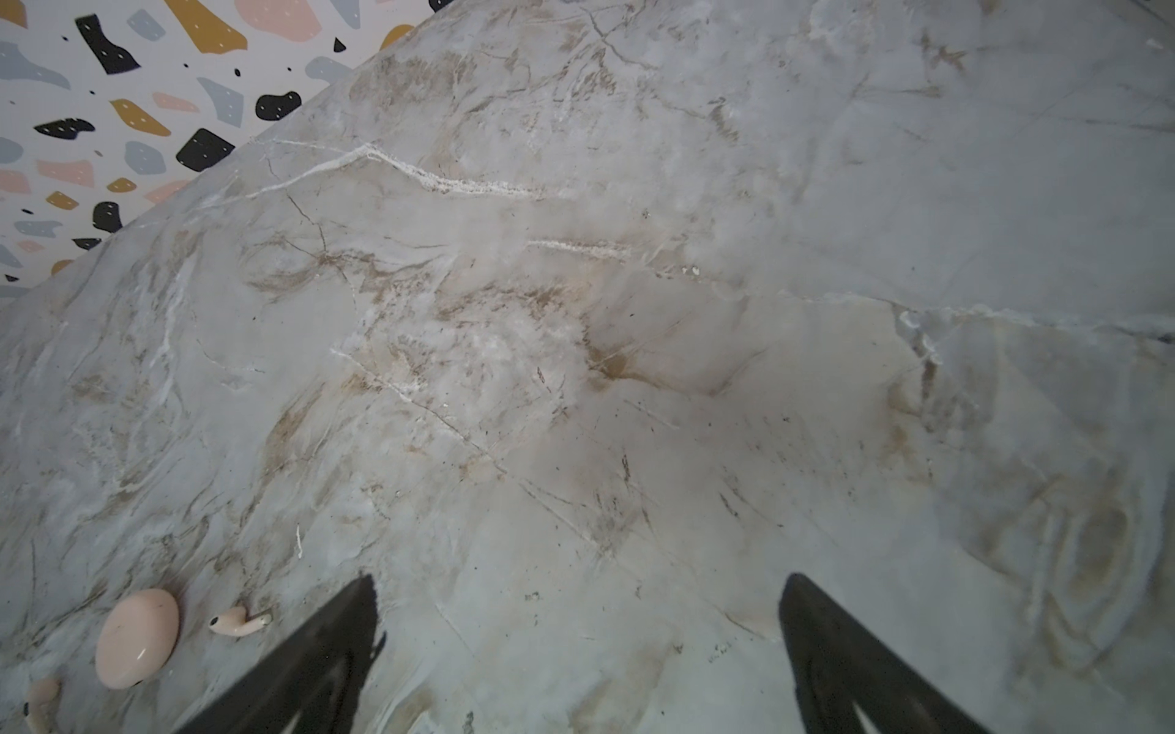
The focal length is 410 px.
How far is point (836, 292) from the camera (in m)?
0.193
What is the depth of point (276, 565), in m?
0.251
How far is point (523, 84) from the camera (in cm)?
31.1
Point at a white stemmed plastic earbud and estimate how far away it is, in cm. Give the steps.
Location: (230, 622)
Edges: (210, 621), (270, 621)
Size in the image = 270 - 210 = 60 px
Actual size: about 3.4 cm
Depth = focal length * actual size / size in the image = 410 * 3.4 / 60 = 23.2 cm
